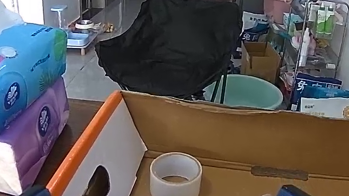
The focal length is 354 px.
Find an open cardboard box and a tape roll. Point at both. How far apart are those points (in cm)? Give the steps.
Open cardboard box: at (284, 126), depth ≈ 30.1 cm
Tape roll: at (175, 171), depth ≈ 30.6 cm
Difference in the image plane ≈ 10.4 cm
Depth difference = 30.6 - 30.1 = 0.5 cm
Total distance = √(difference in the image plane² + depth difference²) = √(10.4² + 0.5²) = 10.4 cm
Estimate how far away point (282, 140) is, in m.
0.307
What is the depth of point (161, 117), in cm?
31.9
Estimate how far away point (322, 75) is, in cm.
174.3
